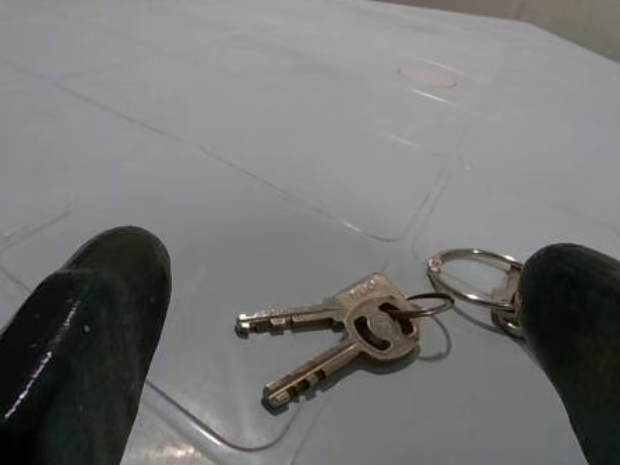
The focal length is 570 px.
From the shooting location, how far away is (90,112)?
0.29 m

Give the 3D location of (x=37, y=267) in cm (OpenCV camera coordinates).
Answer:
(-8.5, 1.1, 17.6)

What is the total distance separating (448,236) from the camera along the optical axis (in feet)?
0.79

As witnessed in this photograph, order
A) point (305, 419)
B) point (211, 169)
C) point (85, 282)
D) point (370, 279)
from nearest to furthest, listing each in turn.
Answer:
point (85, 282) < point (305, 419) < point (370, 279) < point (211, 169)

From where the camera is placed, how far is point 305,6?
26.95 inches

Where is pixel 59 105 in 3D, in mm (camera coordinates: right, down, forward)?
(-132, -67, 295)

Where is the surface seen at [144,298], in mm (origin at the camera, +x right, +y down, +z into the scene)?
(-25, 10, 87)

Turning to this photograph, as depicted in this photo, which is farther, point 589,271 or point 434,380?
point 434,380

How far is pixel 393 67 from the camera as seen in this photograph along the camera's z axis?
0.49 m

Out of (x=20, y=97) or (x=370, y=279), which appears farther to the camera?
(x=20, y=97)

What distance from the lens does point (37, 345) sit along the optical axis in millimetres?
64

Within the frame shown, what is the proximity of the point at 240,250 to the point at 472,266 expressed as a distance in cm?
9.1

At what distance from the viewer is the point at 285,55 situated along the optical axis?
464 mm

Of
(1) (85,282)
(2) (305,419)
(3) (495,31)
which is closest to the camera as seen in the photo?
(1) (85,282)

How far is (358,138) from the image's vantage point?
1.066 ft

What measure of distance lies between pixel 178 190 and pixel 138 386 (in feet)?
0.51

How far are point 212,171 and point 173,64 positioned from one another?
0.17 metres

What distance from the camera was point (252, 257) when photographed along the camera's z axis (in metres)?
0.20

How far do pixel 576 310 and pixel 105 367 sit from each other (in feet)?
0.22

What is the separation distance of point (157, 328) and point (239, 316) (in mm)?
76

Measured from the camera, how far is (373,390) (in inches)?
6.18

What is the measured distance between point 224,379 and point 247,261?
0.182 ft

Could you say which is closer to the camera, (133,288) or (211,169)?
(133,288)
